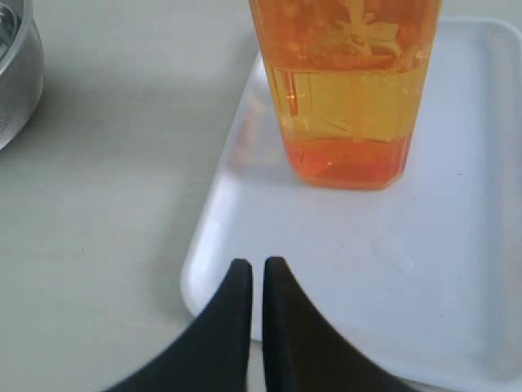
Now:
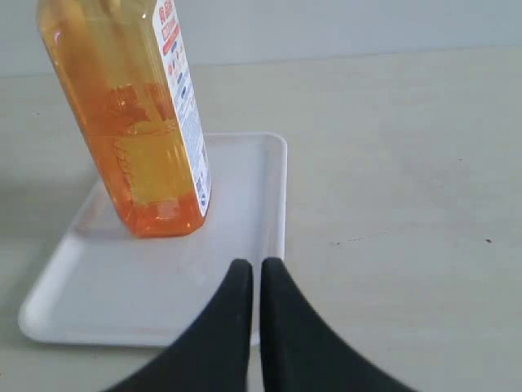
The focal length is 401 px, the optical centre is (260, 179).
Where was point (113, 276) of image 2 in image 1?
[283, 239]
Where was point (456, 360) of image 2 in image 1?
out of view
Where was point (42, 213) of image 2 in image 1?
[184, 131]
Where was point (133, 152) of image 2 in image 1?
[337, 91]
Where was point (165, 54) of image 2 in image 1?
out of view
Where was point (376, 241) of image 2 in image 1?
out of view
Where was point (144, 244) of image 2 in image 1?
[318, 197]
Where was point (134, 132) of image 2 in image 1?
[350, 63]
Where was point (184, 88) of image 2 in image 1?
out of view
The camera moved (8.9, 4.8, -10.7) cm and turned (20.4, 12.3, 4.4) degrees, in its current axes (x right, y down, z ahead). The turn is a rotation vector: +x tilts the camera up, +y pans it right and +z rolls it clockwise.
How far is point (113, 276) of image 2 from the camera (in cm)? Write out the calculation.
Same point in image 1: (283, 239)
Lens distortion: small
With the camera's turn undone = (283, 239) rotated by (-20.4, -12.3, -4.4) degrees = (204, 404)
Parallax in y = 404 - 276 = 128 px
Pixels from centre = 404 - 179 = 225 px
Depth = (focal length * move down - pixels from centre * move ahead) / parallax = (401 * 4.8 - 225 * (-10.7)) / 128 = (1924.8 - (-2407.5)) / 128 = 4332.3 / 128 = 33.8 cm
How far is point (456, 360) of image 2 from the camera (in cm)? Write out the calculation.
Same point in image 1: out of view, so can't triangulate
Depth by eye ≈ 25.8 cm
